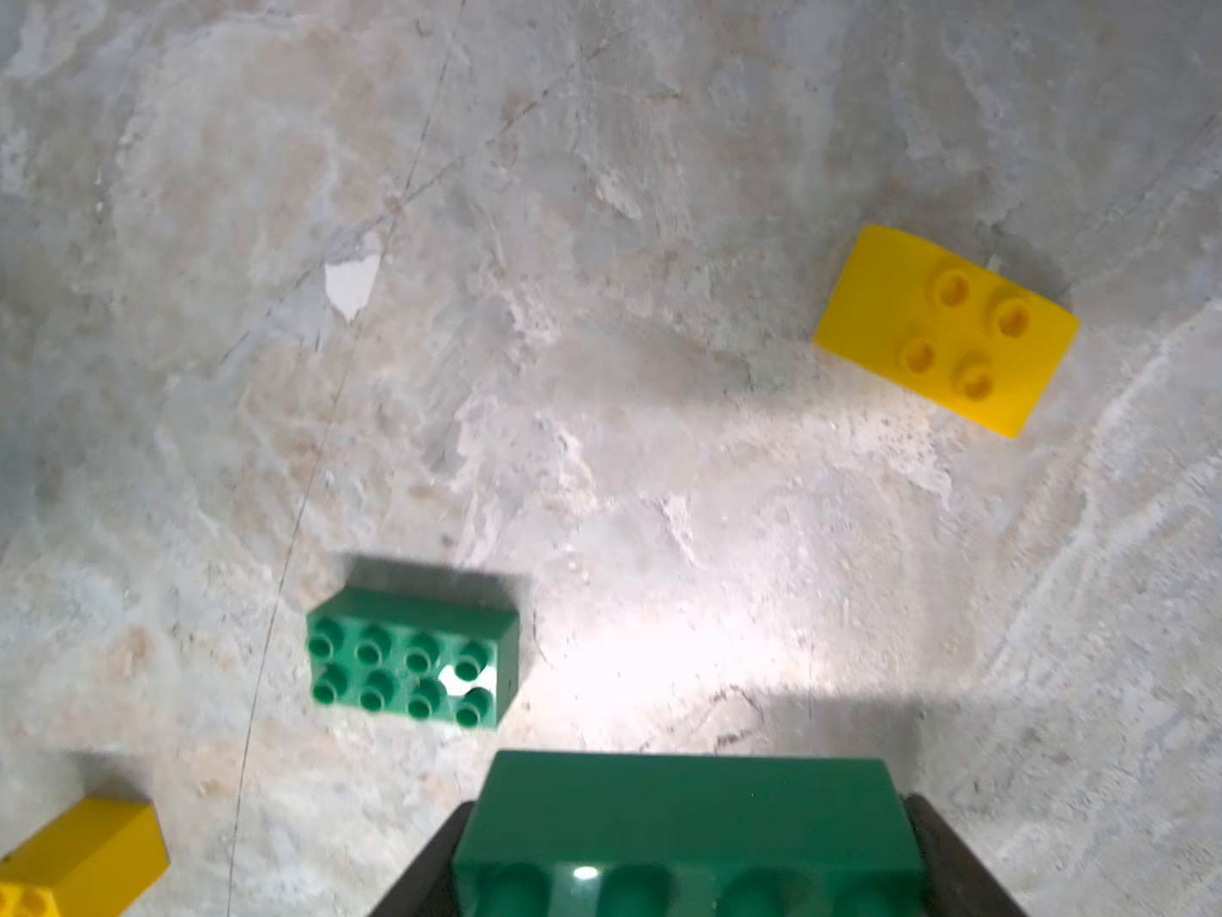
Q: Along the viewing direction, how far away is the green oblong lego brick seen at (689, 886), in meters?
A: Approximately 0.077 m.
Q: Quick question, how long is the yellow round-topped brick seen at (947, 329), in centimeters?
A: Approximately 6.0 cm.
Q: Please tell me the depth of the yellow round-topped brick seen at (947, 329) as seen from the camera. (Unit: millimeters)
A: Approximately 146 mm.
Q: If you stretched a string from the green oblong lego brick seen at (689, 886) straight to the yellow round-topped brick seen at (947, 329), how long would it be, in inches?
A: Approximately 5.1 in.
